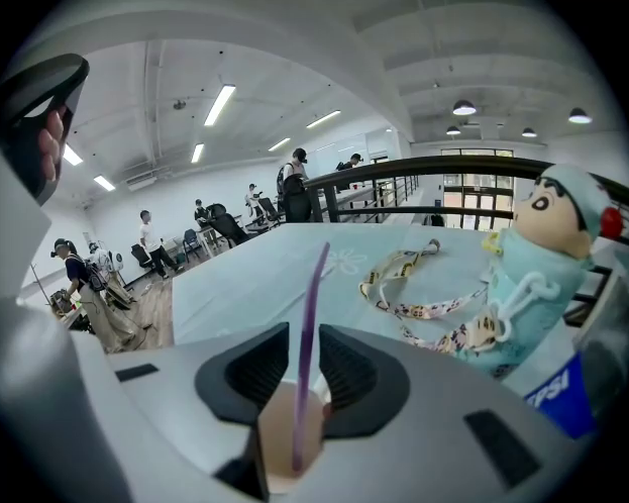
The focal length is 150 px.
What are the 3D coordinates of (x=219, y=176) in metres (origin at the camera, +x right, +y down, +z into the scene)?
(-3.604, -2.884, 4.898)

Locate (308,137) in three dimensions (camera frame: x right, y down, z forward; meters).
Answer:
(-0.214, -4.528, 5.256)

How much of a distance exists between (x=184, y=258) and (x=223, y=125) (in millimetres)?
4148

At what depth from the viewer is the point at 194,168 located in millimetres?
4007

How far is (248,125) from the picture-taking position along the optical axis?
149.67 inches

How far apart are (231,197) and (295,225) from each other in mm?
5737

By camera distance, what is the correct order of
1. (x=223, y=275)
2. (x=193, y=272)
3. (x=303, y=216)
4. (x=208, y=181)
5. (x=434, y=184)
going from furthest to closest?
(x=434, y=184)
(x=208, y=181)
(x=303, y=216)
(x=193, y=272)
(x=223, y=275)

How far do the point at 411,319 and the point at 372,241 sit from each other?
0.342m

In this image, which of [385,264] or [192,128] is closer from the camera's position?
[385,264]

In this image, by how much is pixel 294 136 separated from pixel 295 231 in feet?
21.195

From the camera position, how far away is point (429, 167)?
53.3 centimetres

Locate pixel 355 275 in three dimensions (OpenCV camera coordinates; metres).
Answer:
(0.101, 0.058, 0.364)

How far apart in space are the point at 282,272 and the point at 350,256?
217mm

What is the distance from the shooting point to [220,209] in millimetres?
1668

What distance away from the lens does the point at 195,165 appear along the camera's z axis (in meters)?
4.013

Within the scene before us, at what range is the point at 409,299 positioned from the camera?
24.8 centimetres

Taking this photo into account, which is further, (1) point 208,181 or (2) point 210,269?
(1) point 208,181

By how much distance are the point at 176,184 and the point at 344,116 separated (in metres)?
6.230

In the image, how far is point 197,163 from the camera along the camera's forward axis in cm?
404.7

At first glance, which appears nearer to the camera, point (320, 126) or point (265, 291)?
point (265, 291)

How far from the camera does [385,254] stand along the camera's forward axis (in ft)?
1.376

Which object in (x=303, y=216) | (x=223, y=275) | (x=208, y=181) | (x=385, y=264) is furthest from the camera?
(x=208, y=181)

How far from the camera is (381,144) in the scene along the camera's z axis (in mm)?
4250
